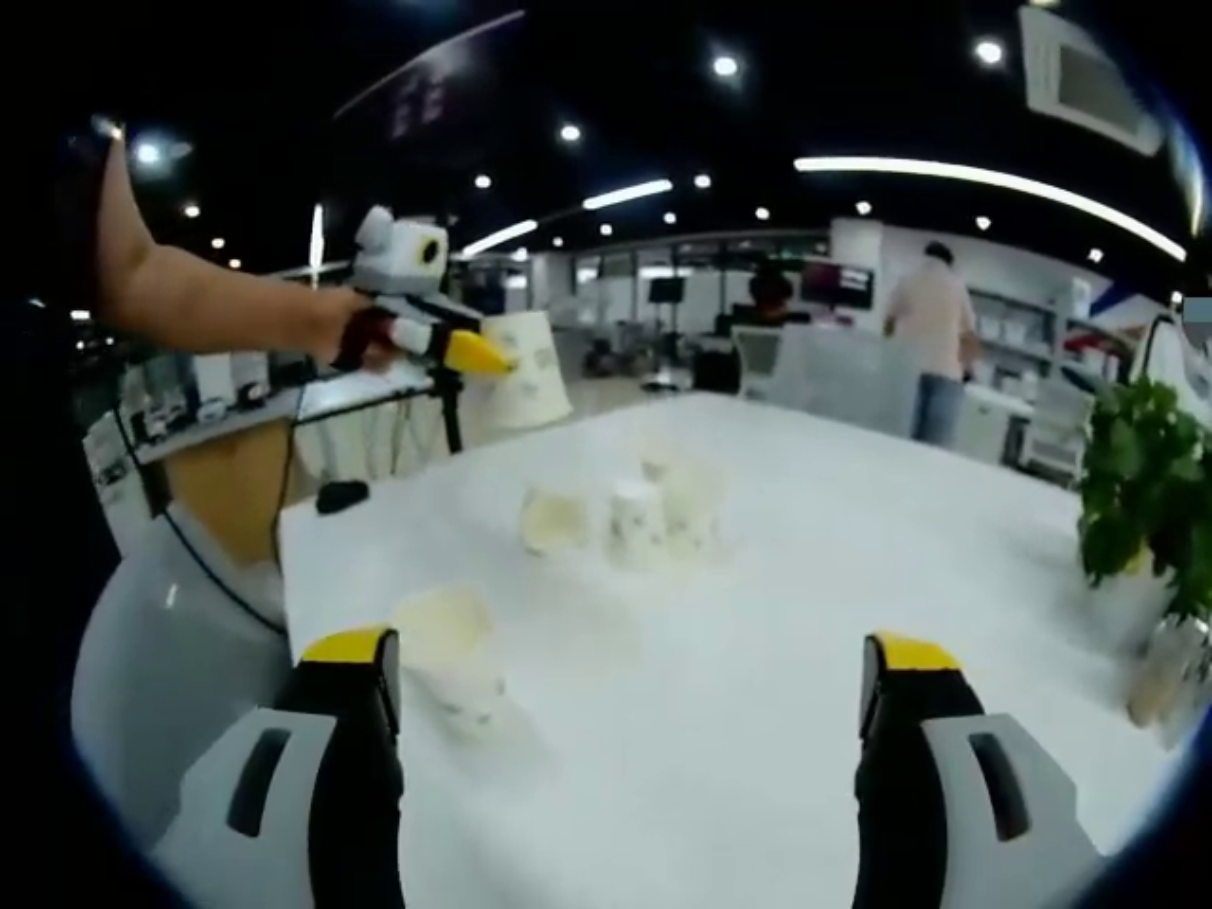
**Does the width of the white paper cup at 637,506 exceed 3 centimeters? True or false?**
true

